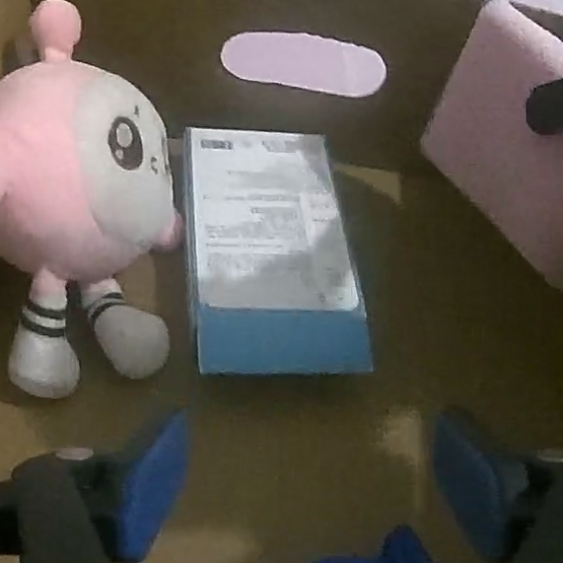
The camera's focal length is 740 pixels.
- If a tool sweeps the pink plush toy rightward in the camera image, does the pink plush toy get closer to the sponge?
= yes
- Interpolating halfway from the sponge toward the pink plush toy, is the new point to the right or left of where you started?
= left
